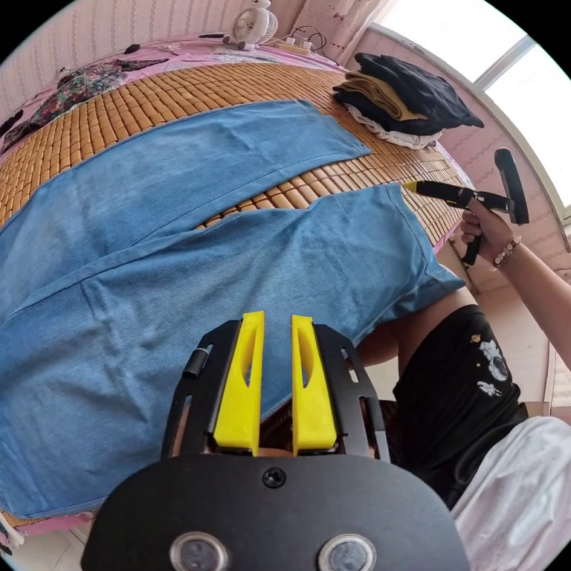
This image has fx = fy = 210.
From where the picture was taken, pixel (439,159) is about 62.7 centimetres away.
Measured from the camera, pixel (408,197) sits behind pixel (126,280) by 22.1 centimetres.
Pixel (204,363) has a depth from the camera of 8.2 centimetres.
The camera is separated from pixel (427,316) by 33.4 centimetres.
Of pixel (280,204) and pixel (222,404), the one sitting further away is pixel (280,204).
The vector from pixel (126,280) to pixel (408,197) has a length of 54.4 centimetres.
